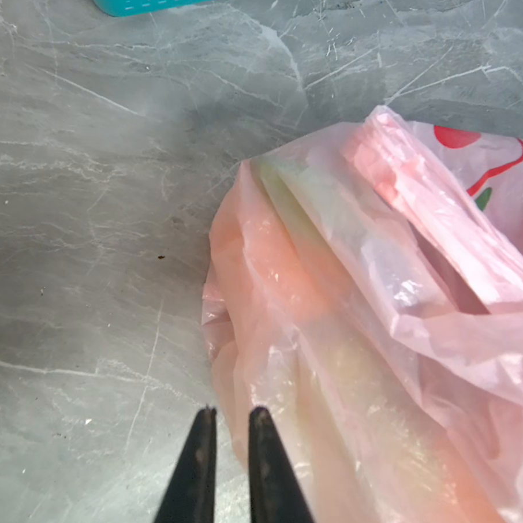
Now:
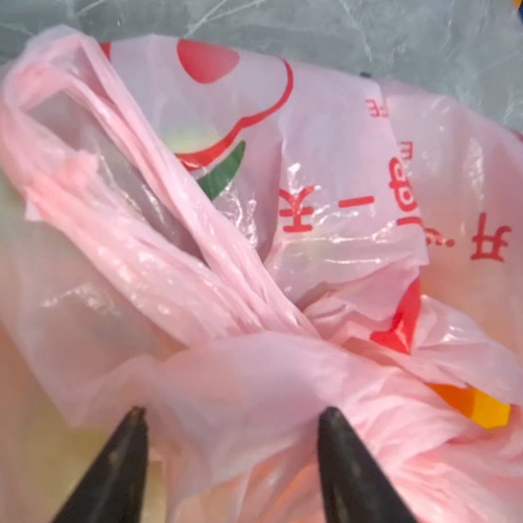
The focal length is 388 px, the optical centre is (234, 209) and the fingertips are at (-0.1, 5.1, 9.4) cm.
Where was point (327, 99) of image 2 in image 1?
out of view
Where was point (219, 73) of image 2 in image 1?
[466, 141]
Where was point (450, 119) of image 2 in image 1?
out of view
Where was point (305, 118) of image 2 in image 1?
out of view
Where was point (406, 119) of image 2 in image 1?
out of view
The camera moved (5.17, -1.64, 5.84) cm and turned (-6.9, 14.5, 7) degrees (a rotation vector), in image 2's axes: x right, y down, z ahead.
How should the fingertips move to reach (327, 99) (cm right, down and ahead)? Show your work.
In image 1: out of view, so can't triangulate
Depth by eye: about 12.3 cm
Right of the camera: about 3.0 cm
Down from the camera: about -3.3 cm
Offset = (right, down, depth) - fingertips = (3.0, -3.3, 12.3) - (-0.1, 5.1, 9.4) = (3.1, -8.4, 2.9) cm
Would the fingertips close on that exact spot? no
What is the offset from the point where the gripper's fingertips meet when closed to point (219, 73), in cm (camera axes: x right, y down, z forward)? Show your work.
In image 1: (466, 141)
Lens distortion: small
Without the rotation = (466, 141) rotated by (6.9, -14.5, -7) degrees = (341, 81)
Disparity in x = 341 - 219 = 122 px
Pixels from centre = 341 - 234 = 107 px
Depth = (focal length * move right - pixels from centre * move ahead) / disparity = (388 * 5.17 - 107 * 5.84) / 122 = (2005.96 - 624.88) / 122 = 1381.08 / 122 = 11.3 cm
Right of the camera: about -0.4 cm
Down from the camera: about -3.7 cm
Offset = (right, down, depth) - fingertips = (-0.4, -3.7, 11.3) - (-0.1, 5.1, 9.4) = (-0.3, -8.8, 1.9) cm
Would the fingertips close on that exact spot? no
